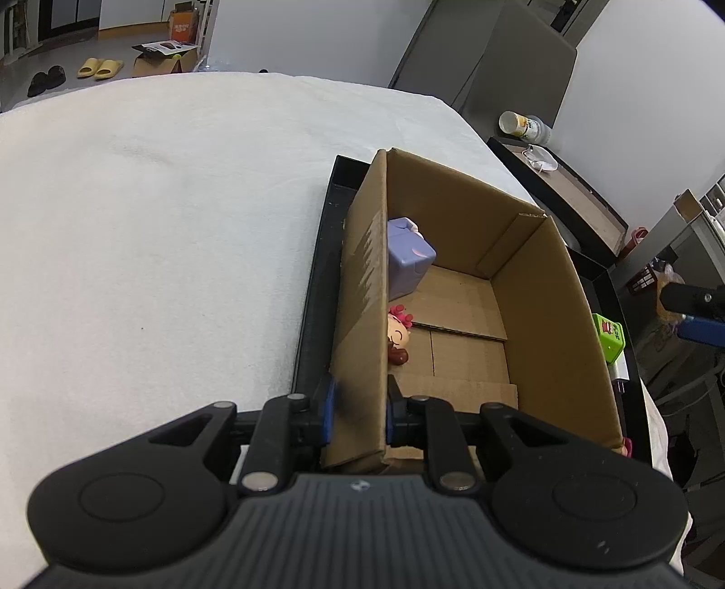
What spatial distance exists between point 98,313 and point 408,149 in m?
0.389

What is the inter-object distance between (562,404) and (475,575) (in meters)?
0.186

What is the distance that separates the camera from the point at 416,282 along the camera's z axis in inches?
9.30

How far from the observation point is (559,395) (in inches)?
7.39

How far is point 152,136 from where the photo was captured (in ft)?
0.886

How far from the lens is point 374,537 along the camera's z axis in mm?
47

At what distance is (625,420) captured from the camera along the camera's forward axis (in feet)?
0.942

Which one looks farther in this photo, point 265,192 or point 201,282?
point 265,192

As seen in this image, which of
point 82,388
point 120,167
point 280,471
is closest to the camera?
point 280,471

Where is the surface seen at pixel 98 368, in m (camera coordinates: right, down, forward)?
(-0.153, 0.038, 0.152)

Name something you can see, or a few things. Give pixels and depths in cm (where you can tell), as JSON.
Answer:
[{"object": "open cardboard box", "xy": [543, 281], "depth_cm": 22.8}, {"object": "black tray", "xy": [316, 290]}, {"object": "green cube", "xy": [609, 335], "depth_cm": 27.4}, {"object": "lilac cube", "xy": [408, 258], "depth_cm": 20.9}]

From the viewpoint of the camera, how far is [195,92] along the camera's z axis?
334mm

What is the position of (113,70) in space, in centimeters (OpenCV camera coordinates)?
(-110.9, -105.6, 93.4)

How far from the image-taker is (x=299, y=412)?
0.097m

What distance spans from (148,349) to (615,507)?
0.711 ft

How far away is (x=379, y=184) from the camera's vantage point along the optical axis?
0.571 feet

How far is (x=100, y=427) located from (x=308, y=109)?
0.411m

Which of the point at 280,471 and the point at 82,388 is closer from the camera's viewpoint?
the point at 280,471
